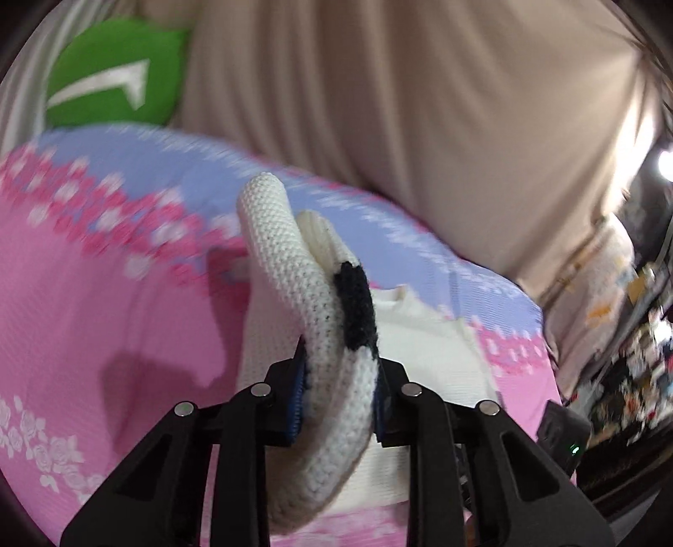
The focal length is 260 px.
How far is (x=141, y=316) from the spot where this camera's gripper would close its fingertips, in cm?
17.5

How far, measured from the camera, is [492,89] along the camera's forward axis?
314mm

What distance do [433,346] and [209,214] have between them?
326mm

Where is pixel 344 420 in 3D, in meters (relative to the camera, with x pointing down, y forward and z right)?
(0.046, 0.074, 0.003)

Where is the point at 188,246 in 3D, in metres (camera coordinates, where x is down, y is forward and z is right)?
(-0.032, 0.251, -0.160)

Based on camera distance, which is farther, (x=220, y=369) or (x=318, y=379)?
(x=220, y=369)

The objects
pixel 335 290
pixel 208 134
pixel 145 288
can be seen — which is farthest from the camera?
pixel 208 134

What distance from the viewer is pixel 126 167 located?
25.4cm

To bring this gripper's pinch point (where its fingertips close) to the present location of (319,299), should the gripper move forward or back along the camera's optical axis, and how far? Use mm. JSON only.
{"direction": "back", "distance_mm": 24}

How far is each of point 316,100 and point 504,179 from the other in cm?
43.4

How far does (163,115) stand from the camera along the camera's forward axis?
14.38 inches

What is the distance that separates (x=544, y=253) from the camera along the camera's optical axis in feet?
2.004

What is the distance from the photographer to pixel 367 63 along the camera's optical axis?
33.3 cm

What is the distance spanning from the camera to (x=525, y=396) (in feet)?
1.375

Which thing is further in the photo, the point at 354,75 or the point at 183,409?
the point at 354,75

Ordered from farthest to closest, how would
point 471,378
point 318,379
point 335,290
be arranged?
point 471,378 > point 335,290 > point 318,379

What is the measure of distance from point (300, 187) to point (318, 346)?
1.211 feet

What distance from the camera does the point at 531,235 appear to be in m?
0.592

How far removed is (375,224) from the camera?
45.8 centimetres

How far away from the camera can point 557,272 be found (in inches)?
26.76

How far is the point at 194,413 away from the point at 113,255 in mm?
232

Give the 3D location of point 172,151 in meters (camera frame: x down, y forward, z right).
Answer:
(-0.192, 0.312, -0.251)

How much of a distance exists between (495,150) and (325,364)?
0.547 metres

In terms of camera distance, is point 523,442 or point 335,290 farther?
point 335,290

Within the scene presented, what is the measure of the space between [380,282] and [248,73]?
1.493 ft

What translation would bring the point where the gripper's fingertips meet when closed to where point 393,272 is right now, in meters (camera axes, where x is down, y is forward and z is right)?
(-0.040, 0.288, 0.097)

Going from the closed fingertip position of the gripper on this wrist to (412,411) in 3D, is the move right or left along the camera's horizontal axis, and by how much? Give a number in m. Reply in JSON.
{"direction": "right", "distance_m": 0.023}
